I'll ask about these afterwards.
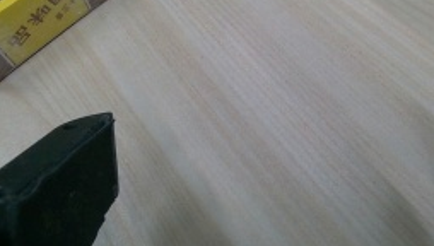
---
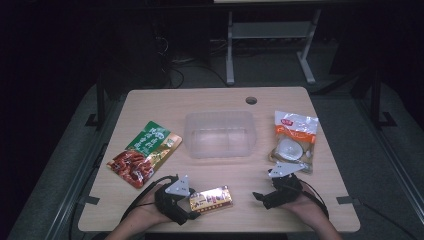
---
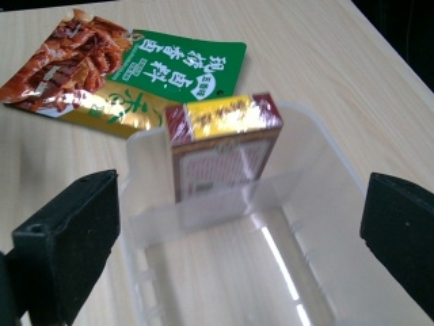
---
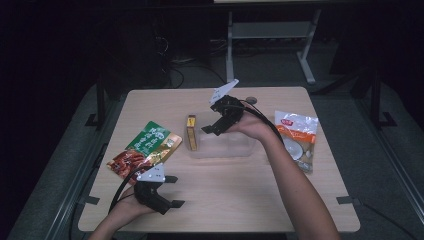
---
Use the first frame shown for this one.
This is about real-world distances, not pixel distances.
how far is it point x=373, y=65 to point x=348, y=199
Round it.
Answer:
5 cm
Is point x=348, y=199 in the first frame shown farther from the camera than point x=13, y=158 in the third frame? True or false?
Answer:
false
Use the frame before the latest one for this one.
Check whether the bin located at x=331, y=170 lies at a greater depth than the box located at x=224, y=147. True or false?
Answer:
true
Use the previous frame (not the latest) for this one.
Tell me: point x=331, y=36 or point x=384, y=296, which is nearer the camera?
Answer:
point x=384, y=296
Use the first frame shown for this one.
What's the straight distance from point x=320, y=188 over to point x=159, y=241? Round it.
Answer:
5 cm
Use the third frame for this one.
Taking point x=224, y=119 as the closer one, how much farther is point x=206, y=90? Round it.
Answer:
16 cm
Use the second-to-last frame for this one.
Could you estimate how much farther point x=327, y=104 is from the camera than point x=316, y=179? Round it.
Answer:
12 cm
